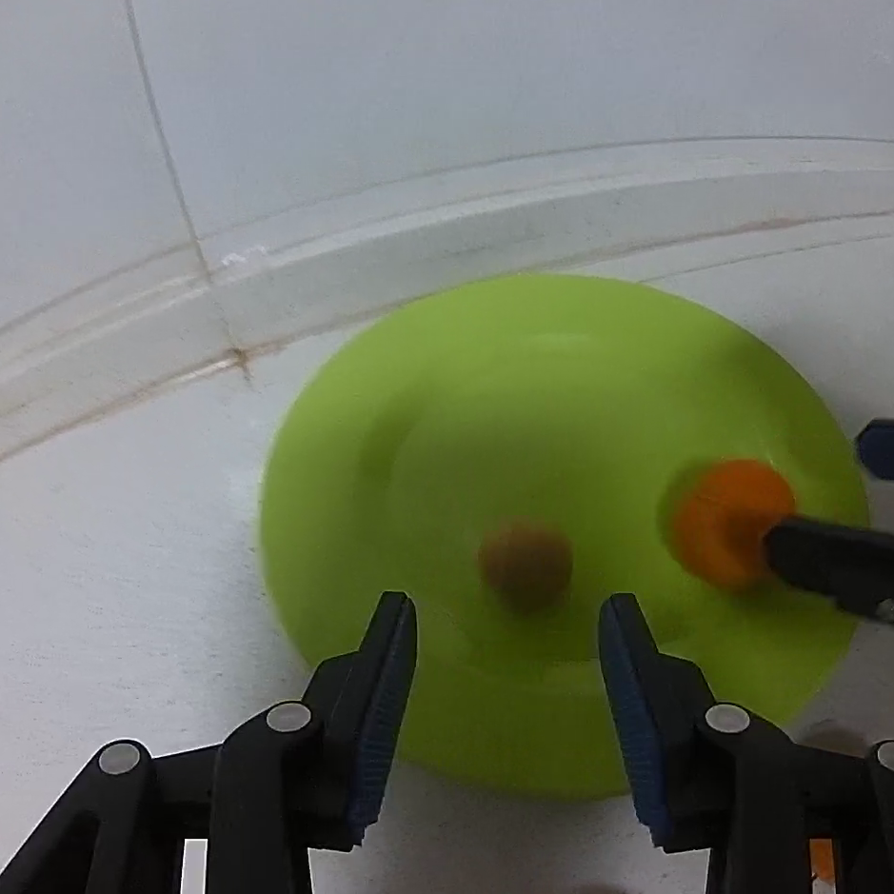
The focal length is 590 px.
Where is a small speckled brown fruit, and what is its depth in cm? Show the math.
Pixel: (522, 560)
Edges: (498, 528), (559, 598)
Apparent size = sqrt((559 - 498)^2 + (598 - 528)^2) = 93 px
Real size: about 2.9 cm
Distance = focal length * real size / apparent size = 590 * 2.9 / 93 = 18.4 cm
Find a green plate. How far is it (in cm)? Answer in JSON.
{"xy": [559, 401], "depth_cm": 23.6}
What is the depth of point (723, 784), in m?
0.068
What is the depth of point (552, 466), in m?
0.217
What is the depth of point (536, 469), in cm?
21.7
